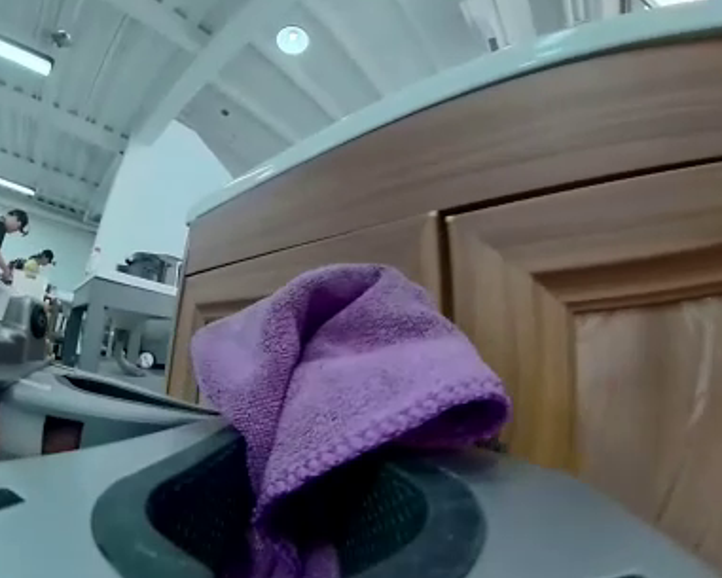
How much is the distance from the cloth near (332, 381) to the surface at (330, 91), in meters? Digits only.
6.965
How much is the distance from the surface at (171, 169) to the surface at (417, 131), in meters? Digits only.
4.181
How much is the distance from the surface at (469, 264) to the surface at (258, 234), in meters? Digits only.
0.162
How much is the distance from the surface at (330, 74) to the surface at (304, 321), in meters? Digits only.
6.672
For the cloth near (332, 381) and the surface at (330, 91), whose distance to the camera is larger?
surface at (330, 91)
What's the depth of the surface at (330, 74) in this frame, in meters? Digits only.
5.058
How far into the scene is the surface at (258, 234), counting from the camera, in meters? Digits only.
0.220
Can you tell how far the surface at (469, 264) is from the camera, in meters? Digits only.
0.133
